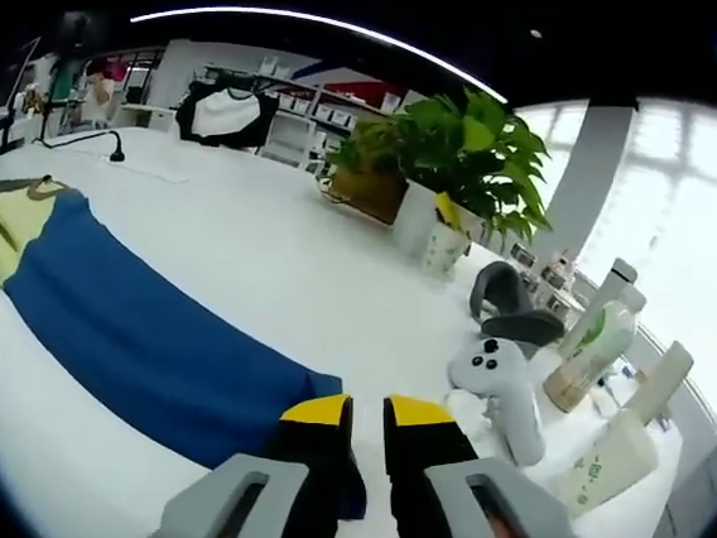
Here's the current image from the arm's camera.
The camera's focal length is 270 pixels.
**Question:** please estimate depth for the white controller @ column 503, row 390
[cm] Digits only.
**Answer:** 17

**Question:** What's the difference between how far the point at column 234, row 100 is and how far the plant @ column 466, row 162 is from the camera? [cm] Digits only.
**Answer:** 49

**Question:** How far away does the blue sleeve @ column 144, row 344 sit from the point where this was shot? [cm] Digits only.
**Answer:** 12

**Question:** Depth of the point at column 558, row 222 from the viewer? [cm] Digits only.
**Answer:** 184

